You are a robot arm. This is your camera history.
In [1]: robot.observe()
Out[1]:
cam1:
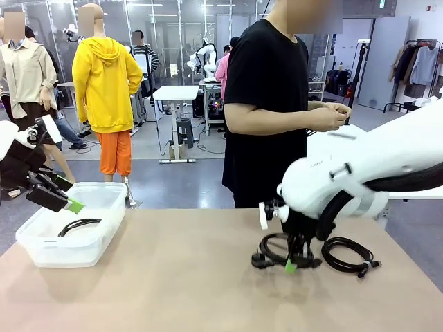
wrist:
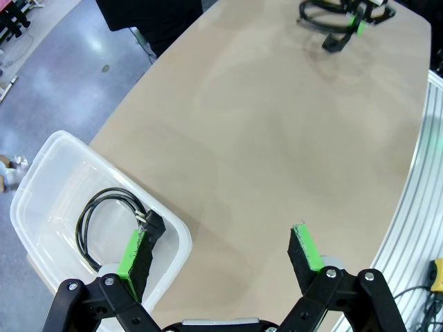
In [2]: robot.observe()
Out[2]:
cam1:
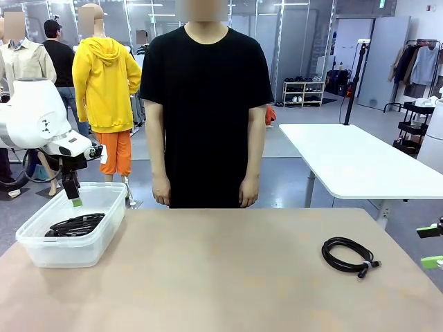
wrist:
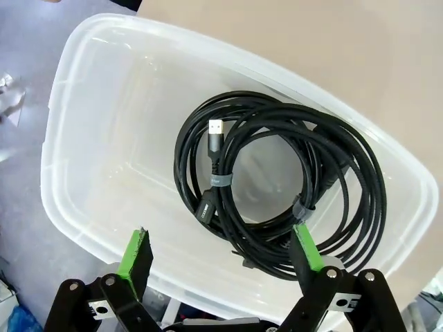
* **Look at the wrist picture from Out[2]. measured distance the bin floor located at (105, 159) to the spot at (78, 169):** 5.3 centimetres
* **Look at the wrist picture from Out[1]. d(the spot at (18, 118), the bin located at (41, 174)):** 224.7 centimetres
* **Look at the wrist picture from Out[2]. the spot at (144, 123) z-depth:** 28.0 centimetres
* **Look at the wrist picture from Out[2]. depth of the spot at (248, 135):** 20.8 centimetres
